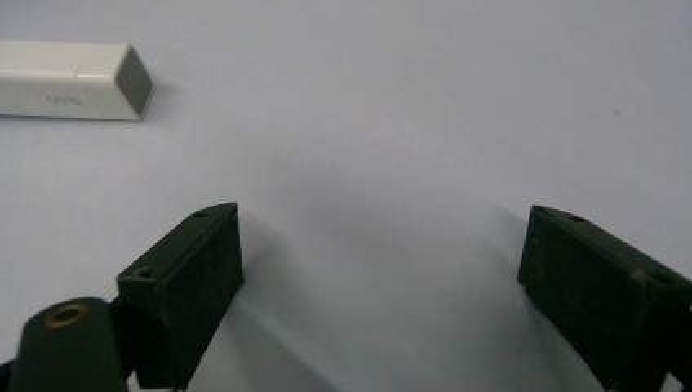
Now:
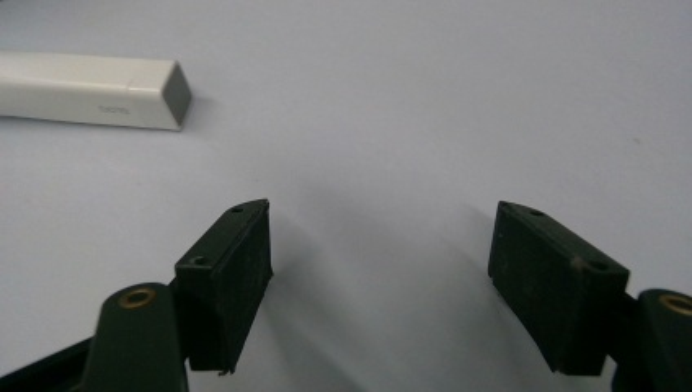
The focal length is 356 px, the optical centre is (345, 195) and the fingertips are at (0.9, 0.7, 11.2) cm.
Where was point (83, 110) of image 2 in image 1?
[28, 101]
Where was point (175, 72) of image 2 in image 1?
[129, 57]
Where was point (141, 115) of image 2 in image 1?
[94, 105]
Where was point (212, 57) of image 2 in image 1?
[173, 42]
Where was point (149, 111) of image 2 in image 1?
[103, 101]
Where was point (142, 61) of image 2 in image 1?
[91, 45]
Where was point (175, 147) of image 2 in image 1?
[136, 139]
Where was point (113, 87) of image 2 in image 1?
[59, 74]
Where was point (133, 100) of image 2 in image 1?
[82, 88]
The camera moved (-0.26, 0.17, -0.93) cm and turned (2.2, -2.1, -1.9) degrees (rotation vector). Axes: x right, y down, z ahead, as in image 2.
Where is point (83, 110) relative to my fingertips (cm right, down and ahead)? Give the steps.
Same point in image 1: (28, 101)
Lens distortion: small
Corrected for the turn = (28, 101) rotated by (-2.2, 2.1, 1.9) degrees = (56, 108)
Parallax in x = 56 - 83 = -27 px
Pixels from centre = 56 - 345 = -289 px
Depth = (focal length * move right - pixels from centre * move ahead) / parallax = (356 * (-0.26) - (-289) * (-0.93)) / (-27) = (-92.56 - 268.77) / (-27) = -361.33 / (-27) = 13.4 cm
Right of the camera ~ -10.0 cm
Down from the camera ~ -3.3 cm
Offset = (right, down, depth) - fingertips = (-10.0, -3.3, 13.4) - (0.9, 0.7, 11.2) = (-10.9, -4.0, 2.2) cm
If I closed now, would that point be between the fingertips? no
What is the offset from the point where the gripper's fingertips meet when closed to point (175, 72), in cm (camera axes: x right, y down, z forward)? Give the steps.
Same point in image 1: (129, 57)
Lens distortion: small
Corrected for the turn = (129, 57) rotated by (-2.2, 2.1, 1.9) degrees = (154, 69)
Parallax in x = 154 - 175 = -21 px
Pixels from centre = 154 - 345 = -191 px
Depth = (focal length * move right - pixels from centre * move ahead) / parallax = (356 * (-0.26) - (-191) * (-0.93)) / (-21) = (-92.56 - 177.63) / (-21) = -270.19 / (-21) = 12.9 cm
Right of the camera = (x - centre x) * depth / focal length = (175 - 345) * 12.9 / 356 = -6.2 cm
Down from the camera = (y - centre y) * depth / focal length = (72 - 195) * 12.9 / 356 = -4.5 cm
Offset = (right, down, depth) - fingertips = (-6.2, -4.5, 12.9) - (0.9, 0.7, 11.2) = (-7.1, -5.2, 1.7) cm
If I closed now, would that point be between the fingertips? no
